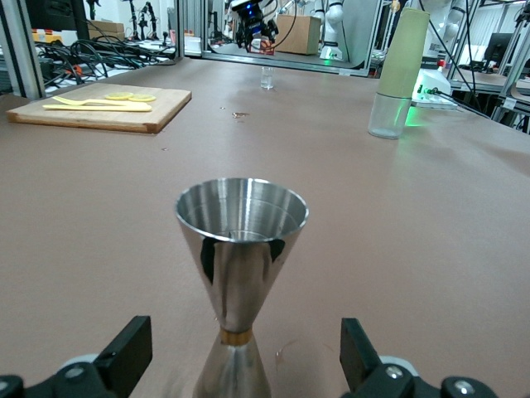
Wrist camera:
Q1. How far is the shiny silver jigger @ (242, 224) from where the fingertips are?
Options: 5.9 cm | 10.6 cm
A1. 5.9 cm

